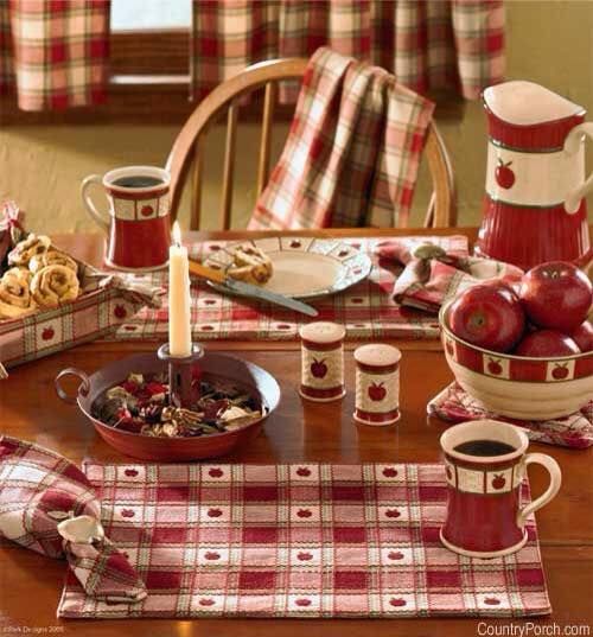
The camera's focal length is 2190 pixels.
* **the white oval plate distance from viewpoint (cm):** 273
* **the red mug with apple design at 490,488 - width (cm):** 10
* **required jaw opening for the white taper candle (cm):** 2
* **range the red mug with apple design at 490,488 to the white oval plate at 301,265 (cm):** 75
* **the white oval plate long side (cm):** 20
